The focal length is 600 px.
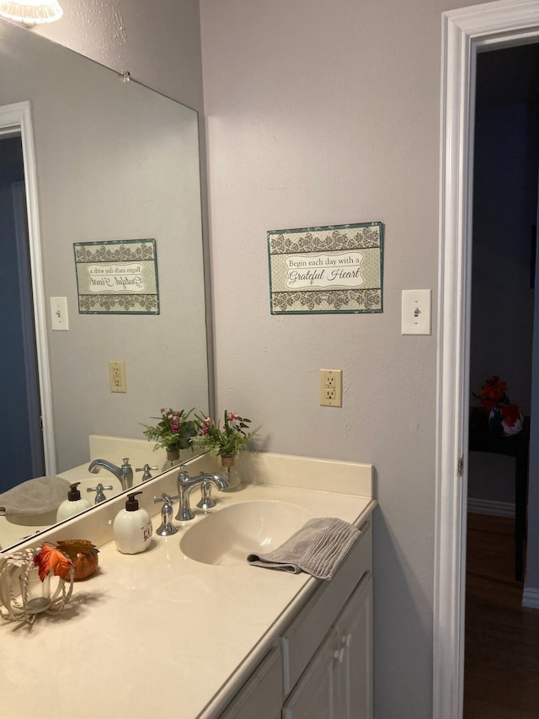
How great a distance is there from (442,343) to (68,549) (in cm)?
109

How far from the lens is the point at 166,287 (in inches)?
71.5

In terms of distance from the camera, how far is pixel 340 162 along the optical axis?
1.74 metres

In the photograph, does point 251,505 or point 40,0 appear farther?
point 251,505

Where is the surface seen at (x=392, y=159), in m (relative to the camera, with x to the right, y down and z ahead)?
(0.34, -0.56, 1.68)

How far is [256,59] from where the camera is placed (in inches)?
71.5

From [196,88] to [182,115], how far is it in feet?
0.38

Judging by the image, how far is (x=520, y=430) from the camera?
10.9 ft

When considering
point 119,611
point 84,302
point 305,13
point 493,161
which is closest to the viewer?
point 119,611

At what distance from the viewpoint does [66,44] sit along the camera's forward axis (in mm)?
1413

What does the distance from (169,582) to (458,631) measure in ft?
3.14

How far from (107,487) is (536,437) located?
196 centimetres

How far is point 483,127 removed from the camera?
12.5ft

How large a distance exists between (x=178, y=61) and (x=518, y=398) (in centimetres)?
304

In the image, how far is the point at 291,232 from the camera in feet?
5.95

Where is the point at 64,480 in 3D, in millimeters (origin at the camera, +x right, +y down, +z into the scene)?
(-484, 286, 1409)

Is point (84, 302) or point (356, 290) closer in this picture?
point (84, 302)

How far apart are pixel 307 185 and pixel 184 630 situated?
4.14ft

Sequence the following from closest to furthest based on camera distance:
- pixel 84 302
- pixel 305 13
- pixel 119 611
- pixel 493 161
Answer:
pixel 119 611 → pixel 84 302 → pixel 305 13 → pixel 493 161

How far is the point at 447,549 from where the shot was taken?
1.73 m

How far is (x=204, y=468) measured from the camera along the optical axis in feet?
6.47

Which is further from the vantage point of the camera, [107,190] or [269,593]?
[107,190]

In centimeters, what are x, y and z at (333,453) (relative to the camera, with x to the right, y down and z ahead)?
(20, 29, 184)
